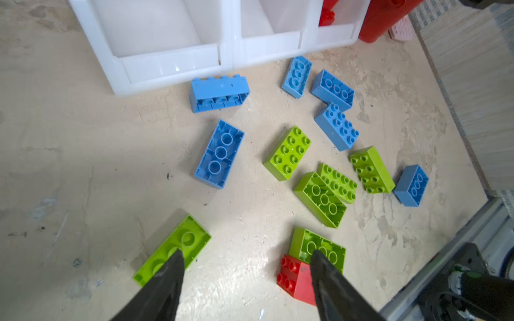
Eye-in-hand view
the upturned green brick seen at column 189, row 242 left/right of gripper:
left
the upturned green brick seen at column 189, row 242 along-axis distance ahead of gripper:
5.9 cm
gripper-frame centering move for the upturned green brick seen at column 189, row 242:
5.4 cm left / 6.0 cm down
